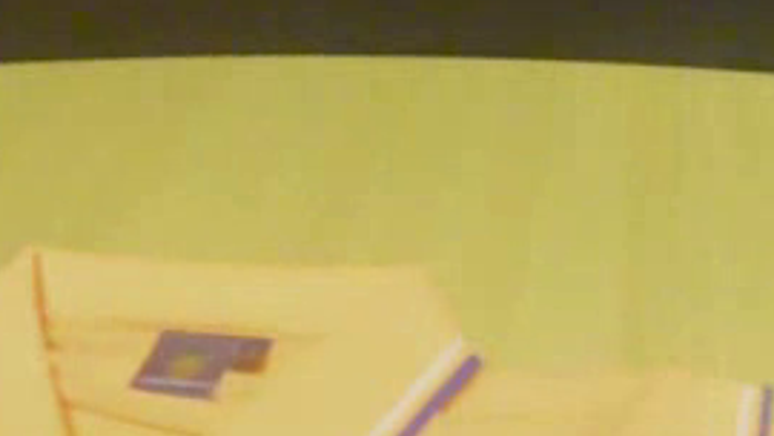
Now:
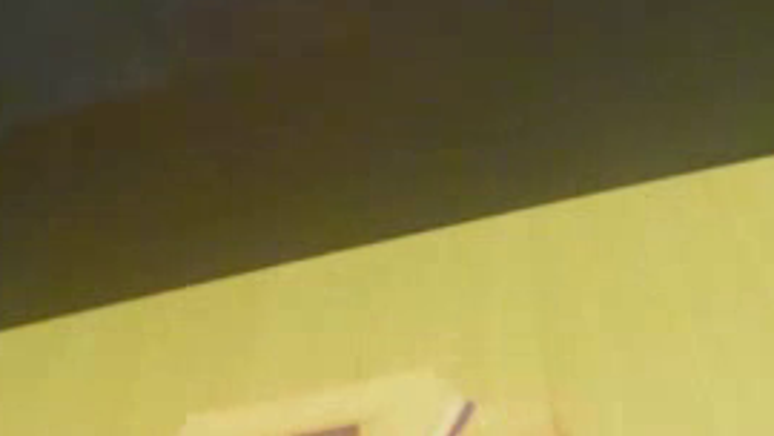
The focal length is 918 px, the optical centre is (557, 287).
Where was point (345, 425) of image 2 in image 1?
[252, 338]
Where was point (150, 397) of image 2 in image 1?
[0, 213]
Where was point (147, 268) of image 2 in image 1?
[80, 31]
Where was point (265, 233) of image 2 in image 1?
[248, 13]
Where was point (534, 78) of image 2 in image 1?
out of view
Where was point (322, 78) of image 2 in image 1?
out of view
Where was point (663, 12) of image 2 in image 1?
out of view
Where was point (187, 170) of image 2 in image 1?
out of view
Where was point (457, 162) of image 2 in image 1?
out of view
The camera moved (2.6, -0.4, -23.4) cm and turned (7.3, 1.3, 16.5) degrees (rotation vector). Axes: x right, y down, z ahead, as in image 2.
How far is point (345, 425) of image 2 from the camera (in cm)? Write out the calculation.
In image 1: (252, 338)
Lens distortion: too large to triangulate
Depth ≈ 51.1 cm
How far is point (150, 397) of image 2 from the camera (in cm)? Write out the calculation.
In image 1: (0, 213)
Lens distortion: too large to triangulate
Depth ≈ 59.0 cm
